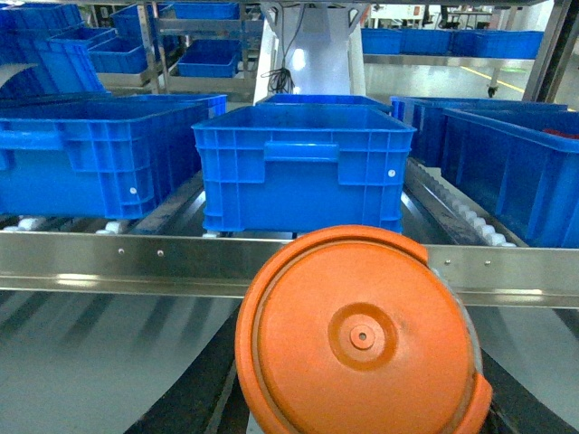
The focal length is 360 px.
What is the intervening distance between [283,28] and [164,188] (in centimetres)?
115.5

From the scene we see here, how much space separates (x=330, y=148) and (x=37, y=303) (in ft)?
2.994

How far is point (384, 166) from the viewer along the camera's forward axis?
0.526m

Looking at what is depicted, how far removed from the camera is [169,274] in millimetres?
538

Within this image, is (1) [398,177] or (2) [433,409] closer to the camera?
(2) [433,409]

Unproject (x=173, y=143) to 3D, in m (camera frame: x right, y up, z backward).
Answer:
(-0.246, 0.166, -0.733)

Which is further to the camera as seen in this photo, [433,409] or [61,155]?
[61,155]

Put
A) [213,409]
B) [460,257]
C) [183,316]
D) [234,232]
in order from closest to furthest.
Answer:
1. [213,409]
2. [460,257]
3. [234,232]
4. [183,316]

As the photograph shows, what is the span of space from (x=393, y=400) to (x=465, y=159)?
2.795 feet

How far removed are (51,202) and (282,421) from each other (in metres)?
0.677

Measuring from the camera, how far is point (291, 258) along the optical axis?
0.071m

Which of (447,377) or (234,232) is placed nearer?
(447,377)

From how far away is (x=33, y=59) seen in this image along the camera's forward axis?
1.031m

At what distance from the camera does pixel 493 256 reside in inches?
20.10

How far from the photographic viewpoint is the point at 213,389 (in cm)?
6.4

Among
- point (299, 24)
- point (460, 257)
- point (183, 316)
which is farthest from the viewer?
point (299, 24)

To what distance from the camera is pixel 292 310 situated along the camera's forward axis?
68 millimetres

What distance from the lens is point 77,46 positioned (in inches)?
46.86

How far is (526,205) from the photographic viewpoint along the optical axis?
57.9 cm

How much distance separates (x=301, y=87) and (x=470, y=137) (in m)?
1.004

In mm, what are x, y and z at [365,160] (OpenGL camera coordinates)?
(102, 93, -521)

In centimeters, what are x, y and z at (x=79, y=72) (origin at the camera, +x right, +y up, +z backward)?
(-73.2, 51.9, -122.5)

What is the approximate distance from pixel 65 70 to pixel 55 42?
88 millimetres
